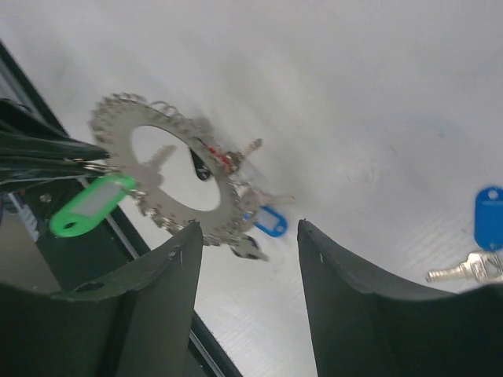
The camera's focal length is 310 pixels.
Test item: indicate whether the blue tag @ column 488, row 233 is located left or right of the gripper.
Hmm, right.
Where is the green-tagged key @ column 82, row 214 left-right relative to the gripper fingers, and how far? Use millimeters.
Roughly 78 millimeters to the left for the green-tagged key @ column 82, row 214.
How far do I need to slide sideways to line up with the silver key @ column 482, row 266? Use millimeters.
It comes to 180 millimeters to the right.
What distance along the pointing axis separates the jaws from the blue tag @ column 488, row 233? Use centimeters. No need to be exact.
Close to 4 centimeters.
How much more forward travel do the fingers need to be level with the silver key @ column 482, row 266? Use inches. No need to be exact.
About 1 inch along the axis.
